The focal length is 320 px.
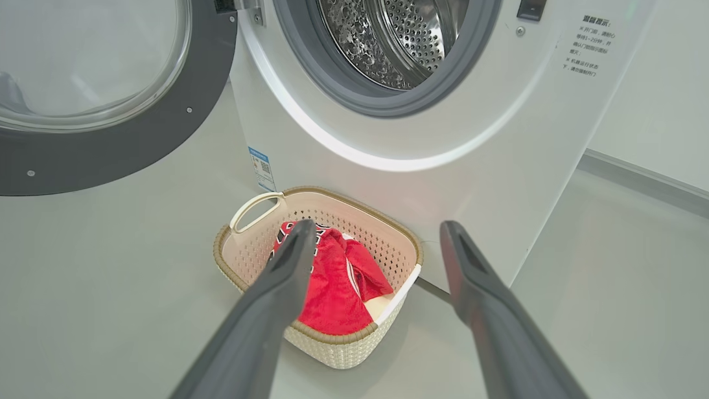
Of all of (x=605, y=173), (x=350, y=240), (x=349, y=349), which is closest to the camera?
(x=349, y=349)

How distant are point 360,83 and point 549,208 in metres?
0.308

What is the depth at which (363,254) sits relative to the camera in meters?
0.538

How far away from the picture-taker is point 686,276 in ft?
1.964

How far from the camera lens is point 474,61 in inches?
13.97

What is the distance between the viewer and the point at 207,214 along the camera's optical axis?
74.9 cm

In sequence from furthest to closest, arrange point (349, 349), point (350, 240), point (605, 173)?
point (605, 173) > point (350, 240) > point (349, 349)

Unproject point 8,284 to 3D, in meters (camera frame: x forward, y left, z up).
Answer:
(0.587, 0.666, -0.162)

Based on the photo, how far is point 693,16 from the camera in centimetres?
62.3

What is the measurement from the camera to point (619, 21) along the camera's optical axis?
257 mm

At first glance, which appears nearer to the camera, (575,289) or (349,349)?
(349,349)

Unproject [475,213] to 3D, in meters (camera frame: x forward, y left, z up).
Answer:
(0.425, -0.164, -0.019)

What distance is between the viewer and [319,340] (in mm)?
381

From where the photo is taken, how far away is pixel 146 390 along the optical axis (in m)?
0.441

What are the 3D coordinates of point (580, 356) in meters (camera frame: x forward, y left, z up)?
(0.474, -0.367, -0.255)

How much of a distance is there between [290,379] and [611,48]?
1.789 ft

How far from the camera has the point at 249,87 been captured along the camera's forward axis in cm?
58.2

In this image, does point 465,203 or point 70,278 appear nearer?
point 465,203

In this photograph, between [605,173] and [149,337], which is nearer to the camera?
[149,337]

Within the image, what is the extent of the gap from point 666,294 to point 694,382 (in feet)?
0.601

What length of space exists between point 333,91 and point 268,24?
0.139 meters

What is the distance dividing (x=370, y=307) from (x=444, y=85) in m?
0.354

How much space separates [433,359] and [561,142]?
359 mm
